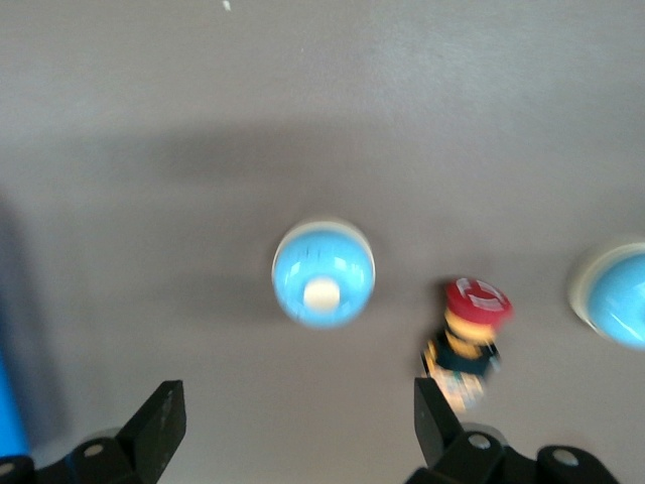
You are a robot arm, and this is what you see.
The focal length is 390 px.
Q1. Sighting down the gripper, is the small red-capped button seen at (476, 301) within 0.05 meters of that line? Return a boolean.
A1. false

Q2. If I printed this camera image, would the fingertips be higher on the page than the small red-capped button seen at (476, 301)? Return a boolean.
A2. false

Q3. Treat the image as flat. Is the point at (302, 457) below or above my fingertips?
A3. below

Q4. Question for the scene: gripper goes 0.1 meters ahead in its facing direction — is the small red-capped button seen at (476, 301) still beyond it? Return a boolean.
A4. false

